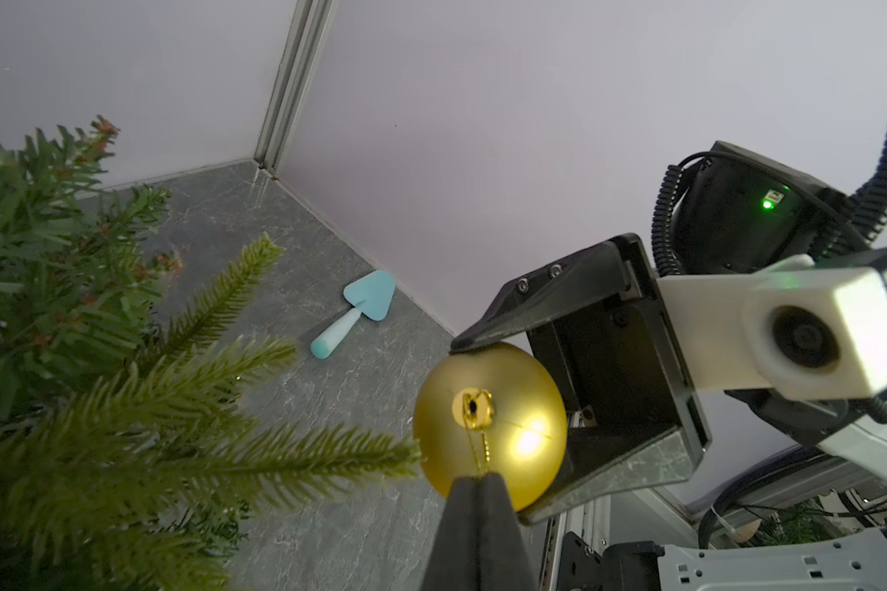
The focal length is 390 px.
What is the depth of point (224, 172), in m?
0.618
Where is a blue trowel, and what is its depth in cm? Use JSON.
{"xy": [369, 293], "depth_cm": 60.5}
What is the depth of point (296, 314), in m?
0.524
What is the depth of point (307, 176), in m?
0.707
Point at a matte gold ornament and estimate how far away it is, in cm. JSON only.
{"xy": [488, 414], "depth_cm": 11.6}
